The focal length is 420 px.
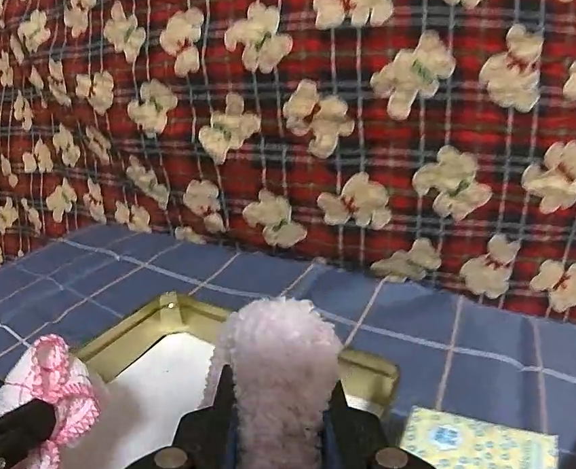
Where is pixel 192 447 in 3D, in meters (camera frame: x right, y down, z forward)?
(-0.020, 0.045, 0.080)

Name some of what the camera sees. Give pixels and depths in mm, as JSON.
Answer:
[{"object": "tin", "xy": [161, 312], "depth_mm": 321}, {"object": "quilt", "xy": [406, 39], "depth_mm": 340}, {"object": "lilac fluffy cloth", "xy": [279, 380], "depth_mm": 96}]

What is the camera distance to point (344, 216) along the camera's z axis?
441 mm

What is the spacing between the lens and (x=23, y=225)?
716 mm

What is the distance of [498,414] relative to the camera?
0.266 m

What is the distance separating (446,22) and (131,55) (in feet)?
1.186

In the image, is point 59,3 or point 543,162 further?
point 59,3

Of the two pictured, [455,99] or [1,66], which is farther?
[1,66]

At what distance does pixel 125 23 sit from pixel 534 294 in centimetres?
57.5

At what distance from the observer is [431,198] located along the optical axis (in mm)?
396

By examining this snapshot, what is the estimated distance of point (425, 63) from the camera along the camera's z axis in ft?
1.127

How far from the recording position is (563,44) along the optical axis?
287mm

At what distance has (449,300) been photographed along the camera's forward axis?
412 millimetres

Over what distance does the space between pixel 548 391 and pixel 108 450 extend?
34.1 centimetres

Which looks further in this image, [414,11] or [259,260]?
[259,260]

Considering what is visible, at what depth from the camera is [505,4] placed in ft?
0.958

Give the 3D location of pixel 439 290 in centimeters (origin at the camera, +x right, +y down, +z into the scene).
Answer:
(16.6, 5.9, 43.0)

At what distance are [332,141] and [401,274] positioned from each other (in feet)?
0.536
